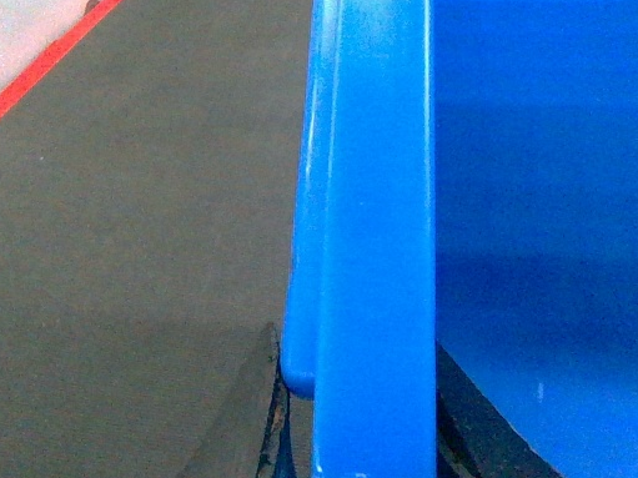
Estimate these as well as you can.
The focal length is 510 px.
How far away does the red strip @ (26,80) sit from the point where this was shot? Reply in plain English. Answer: About 73.4 cm.
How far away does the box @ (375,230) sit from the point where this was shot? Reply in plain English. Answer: About 6.9 cm.
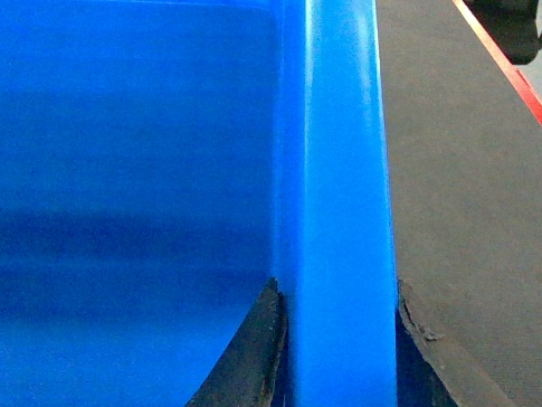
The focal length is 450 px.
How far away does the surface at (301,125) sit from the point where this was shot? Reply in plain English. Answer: About 8.2 cm.
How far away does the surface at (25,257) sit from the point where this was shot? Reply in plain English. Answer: About 23.3 cm.
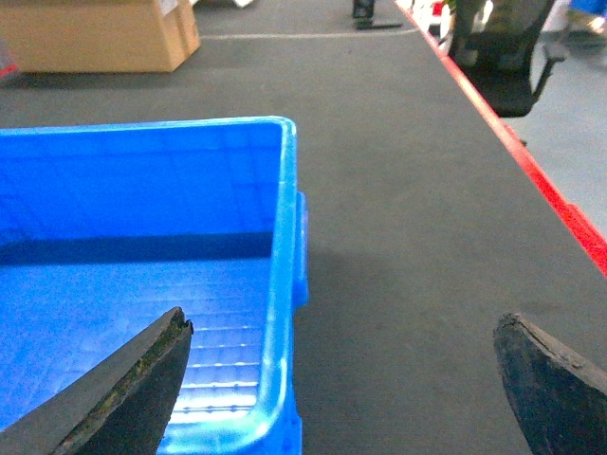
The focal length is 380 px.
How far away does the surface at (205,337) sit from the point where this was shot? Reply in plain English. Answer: About 39.0 cm.
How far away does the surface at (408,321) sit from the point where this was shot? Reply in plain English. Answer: About 41.0 cm.
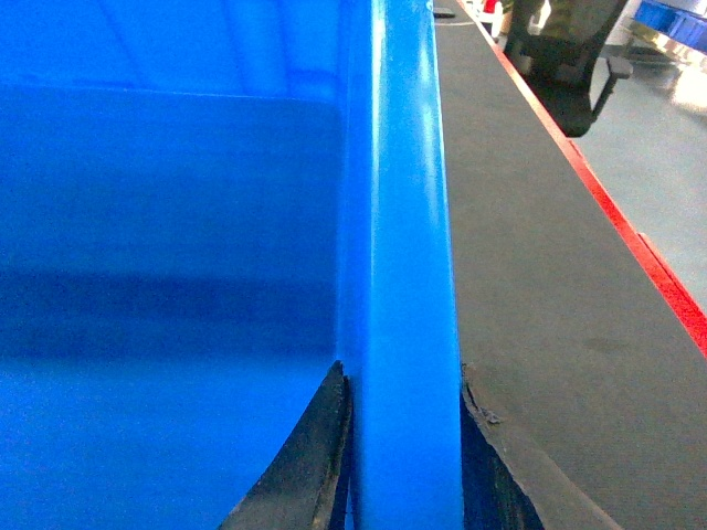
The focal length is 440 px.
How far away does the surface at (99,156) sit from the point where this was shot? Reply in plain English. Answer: About 26.5 cm.
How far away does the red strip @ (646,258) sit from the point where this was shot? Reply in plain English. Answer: About 54.7 cm.
